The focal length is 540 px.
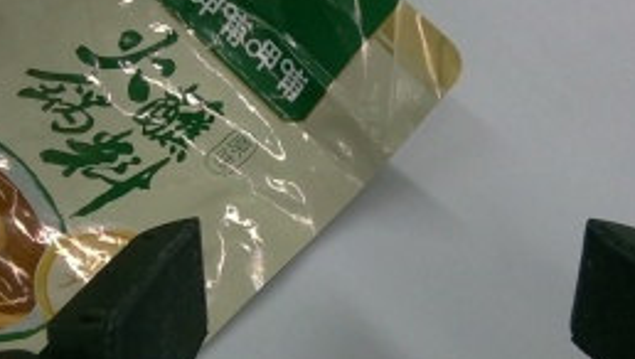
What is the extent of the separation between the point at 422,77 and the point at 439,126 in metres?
0.03

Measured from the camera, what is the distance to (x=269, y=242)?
6.14 inches

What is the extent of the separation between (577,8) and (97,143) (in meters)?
0.22

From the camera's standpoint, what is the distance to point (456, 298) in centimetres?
15.4

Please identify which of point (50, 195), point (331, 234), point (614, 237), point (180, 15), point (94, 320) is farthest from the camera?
point (180, 15)

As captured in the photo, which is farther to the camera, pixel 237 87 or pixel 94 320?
pixel 237 87

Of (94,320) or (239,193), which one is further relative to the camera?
(239,193)

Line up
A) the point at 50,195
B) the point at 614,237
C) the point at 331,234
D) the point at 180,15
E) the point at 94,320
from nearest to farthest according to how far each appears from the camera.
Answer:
1. the point at 94,320
2. the point at 614,237
3. the point at 50,195
4. the point at 331,234
5. the point at 180,15

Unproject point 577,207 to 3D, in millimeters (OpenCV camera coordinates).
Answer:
(90, 10, 181)

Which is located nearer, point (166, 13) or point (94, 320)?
point (94, 320)

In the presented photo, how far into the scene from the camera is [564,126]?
204 millimetres

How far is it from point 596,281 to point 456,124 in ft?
0.38

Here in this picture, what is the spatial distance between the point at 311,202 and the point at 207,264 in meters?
0.04

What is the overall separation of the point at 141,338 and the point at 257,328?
7.3cm

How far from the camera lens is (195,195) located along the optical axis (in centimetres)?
15.7

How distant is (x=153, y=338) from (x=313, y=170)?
0.10m

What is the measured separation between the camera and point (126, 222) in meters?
0.14

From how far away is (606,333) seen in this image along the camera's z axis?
0.280 ft

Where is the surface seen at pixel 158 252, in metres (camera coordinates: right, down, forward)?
(-0.024, 0.011, 0.082)

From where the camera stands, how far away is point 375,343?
0.470 feet

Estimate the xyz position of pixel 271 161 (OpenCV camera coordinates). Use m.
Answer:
(-0.014, -0.006, 0.170)

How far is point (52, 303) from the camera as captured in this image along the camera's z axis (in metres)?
0.12

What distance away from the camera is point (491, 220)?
173mm
